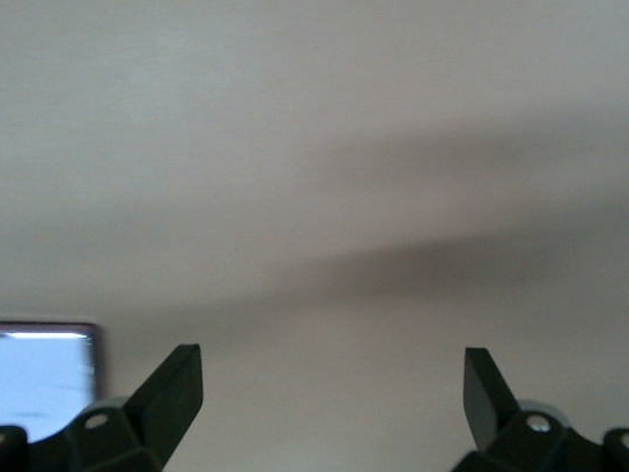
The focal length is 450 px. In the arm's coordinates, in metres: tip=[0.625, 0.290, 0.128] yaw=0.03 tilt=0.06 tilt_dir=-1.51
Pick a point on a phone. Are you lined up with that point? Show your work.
Phone: pixel (46, 362)
Where the gripper would land: (348, 254)
Error right in the image ≈ -0.196 m
Error up in the image ≈ -0.067 m
Image right, in the arm's axes = (cos(yaw), sin(yaw)) = (cos(0.03), sin(0.03)) = (1.000, 0.030)
Image up, in the arm's axes = (-sin(yaw), cos(yaw)) = (-0.030, 1.000)
Move = error right × image right + error up × image up = -0.196 × (1.000, 0.030) + (-0.067) × (-0.030, 1.000) = (-0.194, -0.073) m
Goal = tip + move = (0.625, 0.290) + (-0.194, -0.073) = (0.431, 0.217) m
Length of the move = √((-0.194)² + (-0.073)²) = 0.207 m
Lined up (within 0.02 m)? 0.207 ≥ 0.02, so no
